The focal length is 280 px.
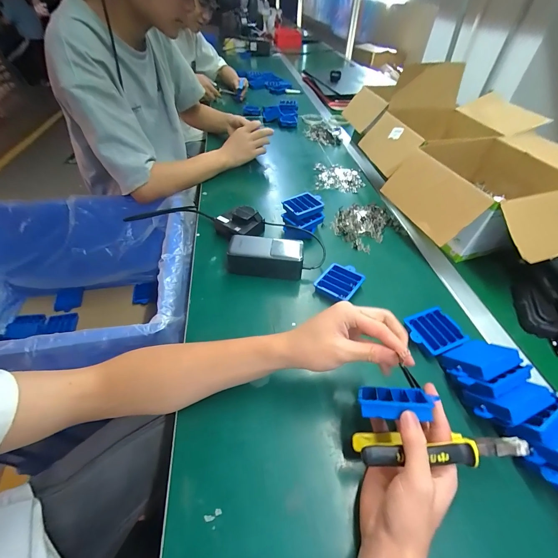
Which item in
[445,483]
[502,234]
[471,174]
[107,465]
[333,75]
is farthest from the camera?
[333,75]

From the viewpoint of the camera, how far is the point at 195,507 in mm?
275

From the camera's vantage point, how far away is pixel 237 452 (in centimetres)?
31.5

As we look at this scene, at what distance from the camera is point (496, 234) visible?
0.491 m

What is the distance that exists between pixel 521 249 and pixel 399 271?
0.179 metres

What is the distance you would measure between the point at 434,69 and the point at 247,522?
93.6 centimetres

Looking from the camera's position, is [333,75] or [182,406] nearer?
[182,406]

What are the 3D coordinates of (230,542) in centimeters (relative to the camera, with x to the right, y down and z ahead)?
(-4.5, 24.6, 25.9)

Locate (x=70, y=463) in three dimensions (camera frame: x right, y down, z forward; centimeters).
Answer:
(-29.4, 26.0, 39.2)

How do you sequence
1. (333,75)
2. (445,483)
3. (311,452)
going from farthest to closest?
(333,75) → (311,452) → (445,483)

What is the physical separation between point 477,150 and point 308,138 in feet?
1.683

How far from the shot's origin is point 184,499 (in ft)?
0.913

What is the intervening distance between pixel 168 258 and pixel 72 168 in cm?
231.6

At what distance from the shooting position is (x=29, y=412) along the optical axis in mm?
258

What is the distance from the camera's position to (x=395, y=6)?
6.363ft

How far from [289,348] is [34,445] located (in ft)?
2.557

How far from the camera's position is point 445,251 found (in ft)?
1.761

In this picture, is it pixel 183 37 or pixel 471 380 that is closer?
pixel 471 380

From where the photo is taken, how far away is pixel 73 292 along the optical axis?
0.777 metres

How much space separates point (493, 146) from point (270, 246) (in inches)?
20.90

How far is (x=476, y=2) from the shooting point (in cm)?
111.8

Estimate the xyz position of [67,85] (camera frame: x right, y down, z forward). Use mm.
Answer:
(-375, -344, 493)

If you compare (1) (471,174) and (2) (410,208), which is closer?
(2) (410,208)
